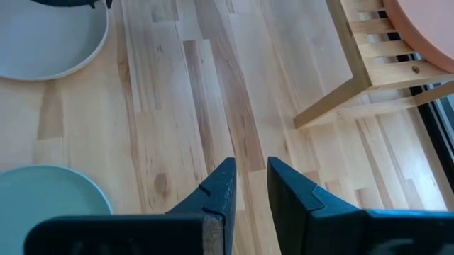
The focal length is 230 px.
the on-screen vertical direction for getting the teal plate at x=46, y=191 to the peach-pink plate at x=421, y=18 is up
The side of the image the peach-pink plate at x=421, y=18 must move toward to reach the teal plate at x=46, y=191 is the left.
